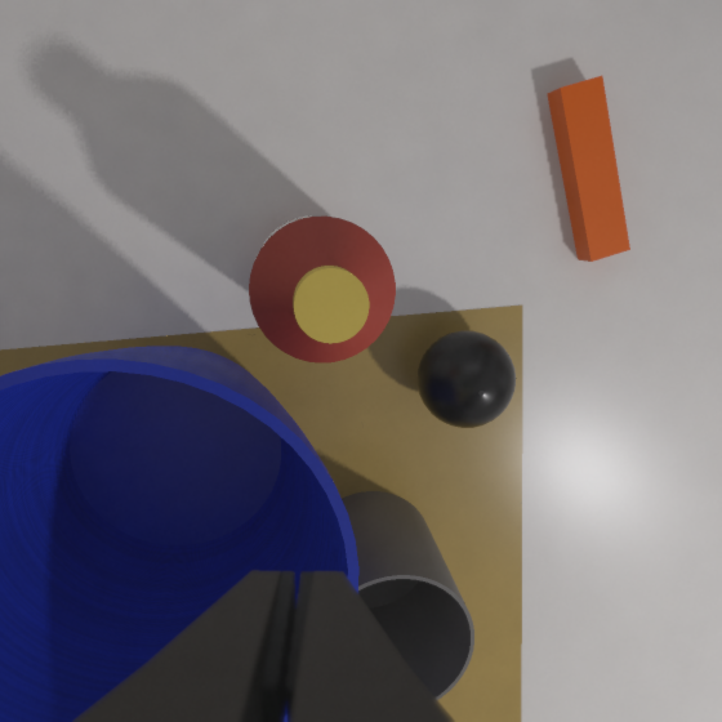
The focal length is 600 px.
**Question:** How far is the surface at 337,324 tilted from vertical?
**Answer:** 90 deg

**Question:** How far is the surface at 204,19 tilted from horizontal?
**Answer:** 0 deg

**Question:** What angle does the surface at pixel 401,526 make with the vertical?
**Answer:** 0 deg

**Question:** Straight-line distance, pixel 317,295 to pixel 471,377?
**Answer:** 147mm

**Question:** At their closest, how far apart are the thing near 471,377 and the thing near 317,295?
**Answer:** 51mm

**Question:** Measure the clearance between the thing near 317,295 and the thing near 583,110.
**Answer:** 141mm

